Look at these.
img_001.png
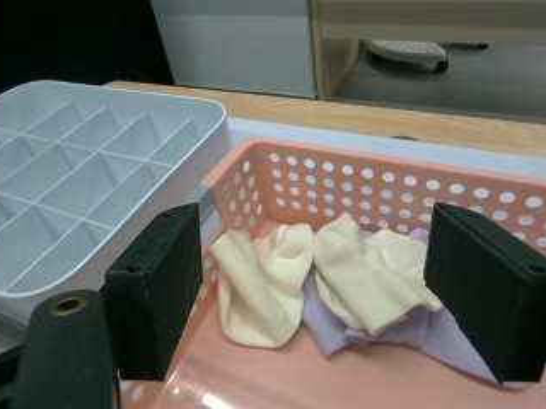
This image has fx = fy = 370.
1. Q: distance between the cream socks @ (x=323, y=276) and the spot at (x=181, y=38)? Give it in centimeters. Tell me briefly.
Approximately 159.2 cm.
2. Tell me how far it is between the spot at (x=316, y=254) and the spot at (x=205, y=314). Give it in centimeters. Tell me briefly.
Somewhere around 9.3 cm.
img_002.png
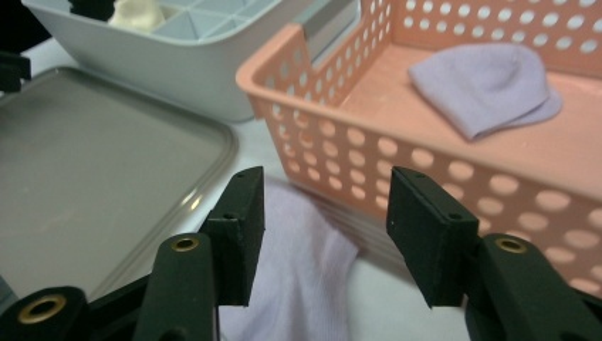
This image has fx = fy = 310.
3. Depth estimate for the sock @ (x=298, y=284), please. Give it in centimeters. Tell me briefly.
Approximately 16.9 cm.
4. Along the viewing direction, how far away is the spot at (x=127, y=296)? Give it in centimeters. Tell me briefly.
Estimated at 6.3 cm.
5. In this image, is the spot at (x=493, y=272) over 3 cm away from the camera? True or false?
true
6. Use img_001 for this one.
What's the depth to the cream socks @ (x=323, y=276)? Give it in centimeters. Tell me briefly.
25.9 cm from the camera.
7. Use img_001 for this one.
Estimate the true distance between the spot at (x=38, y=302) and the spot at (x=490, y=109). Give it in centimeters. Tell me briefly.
Estimated: 163.2 cm.
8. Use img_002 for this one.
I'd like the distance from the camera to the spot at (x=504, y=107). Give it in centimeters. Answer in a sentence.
It's about 21.7 cm away.
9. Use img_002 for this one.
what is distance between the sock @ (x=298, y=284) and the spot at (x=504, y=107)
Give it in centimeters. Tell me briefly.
18.7 cm
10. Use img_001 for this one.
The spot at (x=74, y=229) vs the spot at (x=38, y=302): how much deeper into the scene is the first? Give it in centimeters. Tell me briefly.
Estimated 6.4 cm.
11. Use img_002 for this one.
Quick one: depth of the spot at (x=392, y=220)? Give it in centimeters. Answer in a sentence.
Its depth is about 9.8 cm.
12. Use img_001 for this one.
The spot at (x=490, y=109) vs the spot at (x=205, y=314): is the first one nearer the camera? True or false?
false
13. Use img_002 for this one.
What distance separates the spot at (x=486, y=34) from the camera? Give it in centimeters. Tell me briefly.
Around 25.5 cm.
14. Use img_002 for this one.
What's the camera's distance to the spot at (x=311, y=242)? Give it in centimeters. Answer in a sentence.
It's about 18.5 cm away.
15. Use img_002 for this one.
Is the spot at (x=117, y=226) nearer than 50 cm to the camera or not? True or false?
true
